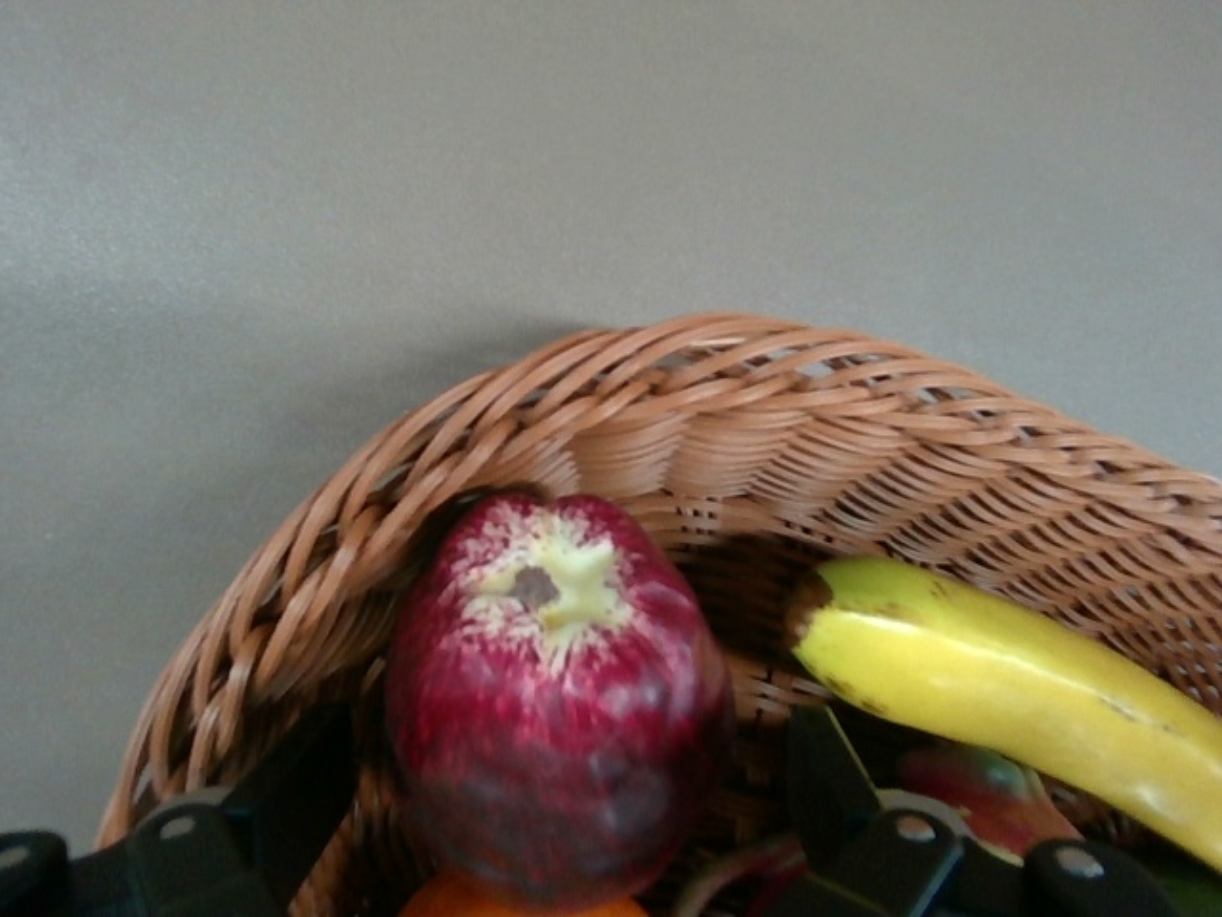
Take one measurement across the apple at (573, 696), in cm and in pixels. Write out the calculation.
Physical size: about 5.9 cm
Endpoints: (386, 717), (729, 679)
Size in the image = sqrt((729 - 386)^2 + (717 - 679)^2) = 345 px
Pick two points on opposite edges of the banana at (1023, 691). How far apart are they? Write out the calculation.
Physical size: about 3.2 cm
Endpoints: (997, 751), (1055, 623)
Size in the image = sqrt((1055 - 997)^2 + (751 - 623)^2) = 141 px
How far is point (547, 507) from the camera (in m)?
0.126
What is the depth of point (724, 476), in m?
0.168
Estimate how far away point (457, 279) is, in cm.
18.9
